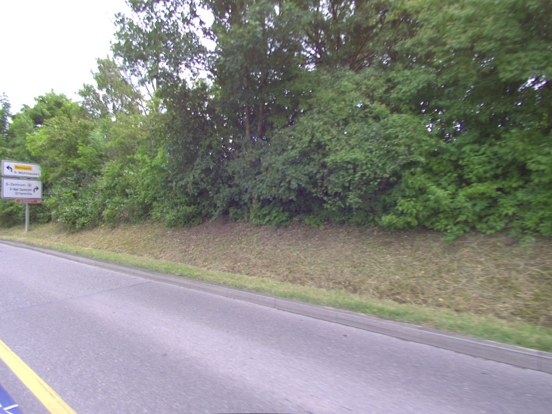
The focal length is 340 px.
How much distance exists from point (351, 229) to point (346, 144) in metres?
1.87

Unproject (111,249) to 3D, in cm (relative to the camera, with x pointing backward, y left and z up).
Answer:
(-1130, 555, -139)

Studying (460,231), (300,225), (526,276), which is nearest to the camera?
(526,276)

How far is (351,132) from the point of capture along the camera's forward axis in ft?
21.9

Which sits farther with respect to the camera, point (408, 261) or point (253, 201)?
point (253, 201)

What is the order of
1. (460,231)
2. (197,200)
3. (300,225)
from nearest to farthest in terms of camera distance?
1. (460,231)
2. (300,225)
3. (197,200)

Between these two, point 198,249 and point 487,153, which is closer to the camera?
point 487,153

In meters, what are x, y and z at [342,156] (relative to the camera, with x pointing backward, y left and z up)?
(-6.42, -1.21, 0.90)

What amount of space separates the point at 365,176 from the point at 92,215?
12627 mm

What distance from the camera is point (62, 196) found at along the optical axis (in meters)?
15.5

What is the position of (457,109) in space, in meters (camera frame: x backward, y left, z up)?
(-6.14, -3.14, 1.63)

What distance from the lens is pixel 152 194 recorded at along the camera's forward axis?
38.4 ft

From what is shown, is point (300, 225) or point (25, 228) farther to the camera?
point (25, 228)

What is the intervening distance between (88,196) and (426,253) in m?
14.3

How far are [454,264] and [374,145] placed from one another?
2311 mm

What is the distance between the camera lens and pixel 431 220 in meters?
6.44

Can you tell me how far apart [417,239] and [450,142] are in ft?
5.81

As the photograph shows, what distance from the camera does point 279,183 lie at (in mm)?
8050

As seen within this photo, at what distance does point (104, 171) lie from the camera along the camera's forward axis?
13458mm

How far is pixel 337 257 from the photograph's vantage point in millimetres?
6819

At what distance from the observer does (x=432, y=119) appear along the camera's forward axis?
20.1ft

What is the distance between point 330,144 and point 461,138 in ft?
7.57

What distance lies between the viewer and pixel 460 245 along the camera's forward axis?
6011 mm
